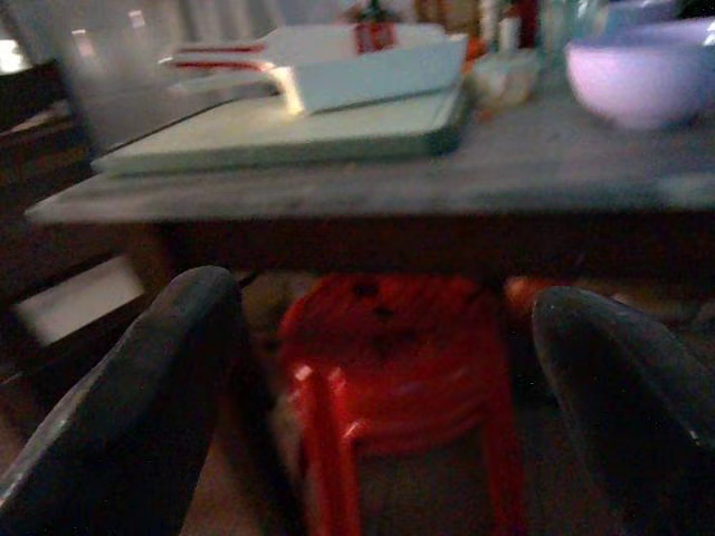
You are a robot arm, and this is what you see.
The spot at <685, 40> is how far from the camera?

0.385 m

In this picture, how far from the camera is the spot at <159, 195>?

0.412 m

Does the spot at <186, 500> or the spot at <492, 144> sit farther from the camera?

the spot at <492, 144>

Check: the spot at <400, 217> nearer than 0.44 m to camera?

yes

